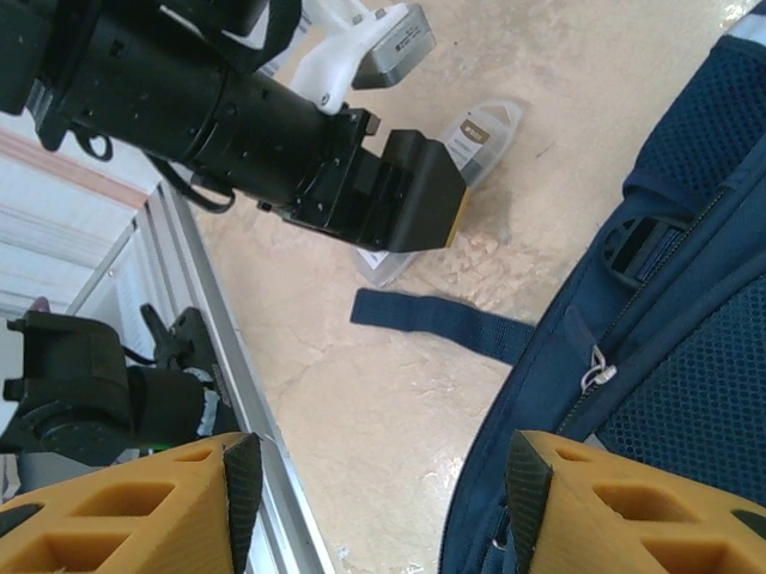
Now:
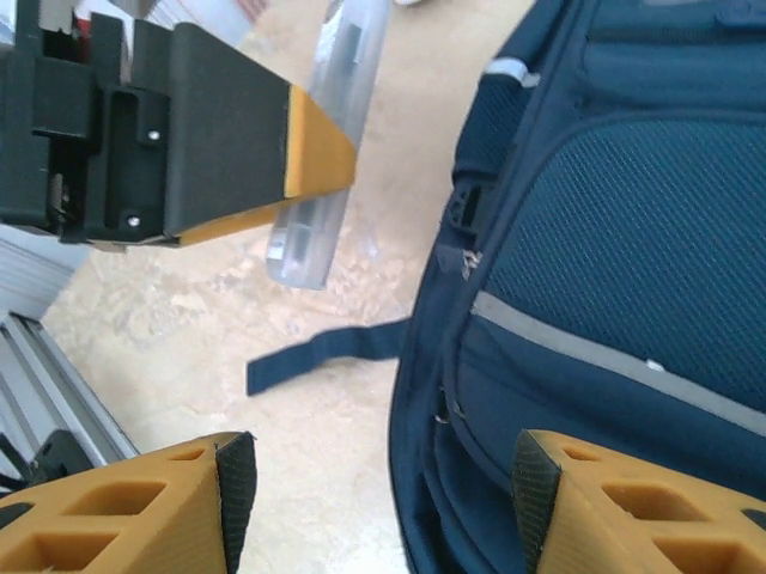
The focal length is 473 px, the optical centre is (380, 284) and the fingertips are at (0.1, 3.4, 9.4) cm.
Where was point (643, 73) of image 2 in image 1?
out of view
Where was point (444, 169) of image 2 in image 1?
[622, 154]
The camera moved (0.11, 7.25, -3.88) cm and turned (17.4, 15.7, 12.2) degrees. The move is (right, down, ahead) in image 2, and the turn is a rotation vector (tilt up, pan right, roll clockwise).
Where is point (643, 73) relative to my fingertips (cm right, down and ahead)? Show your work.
Match in image 1: out of view, so can't triangulate
Depth: about 20.3 cm
Right of the camera: about 11.4 cm
Down from the camera: about -9.2 cm
From the fingertips = (right, down, depth) - fingertips = (11.4, -9.2, 20.3) - (0.1, 3.4, 9.4) = (11.3, -12.6, 10.9) cm
Is that point where the fingertips would close? no
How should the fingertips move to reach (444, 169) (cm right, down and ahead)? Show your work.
Match in image 1: (622, 154)
Lens distortion: small
Corrected for the turn = (622, 154) rotated by (-17.4, -15.7, -12.2) degrees = (455, 276)
Parallax in y = 276 - 169 = 107 px
Pixels from centre = 276 - 284 = -8 px
Depth = (focal length * move down - pixels from centre * move ahead) / parallax = (473 * 7.25 - (-8) * (-3.88)) / 107 = (3429.25 - 31.04) / 107 = 3398.21 / 107 = 31.8 cm
Right of the camera = (x - centre x) * depth / focal length = (444 - 380) * 31.8 / 473 = 4.3 cm
Down from the camera = (y - centre y) * depth / focal length = (169 - 284) * 31.8 / 473 = -7.7 cm
From the fingertips = (right, down, depth) - fingertips = (4.3, -7.7, 31.8) - (0.1, 3.4, 9.4) = (4.2, -11.1, 22.4) cm
Is that point where the fingertips would close? no
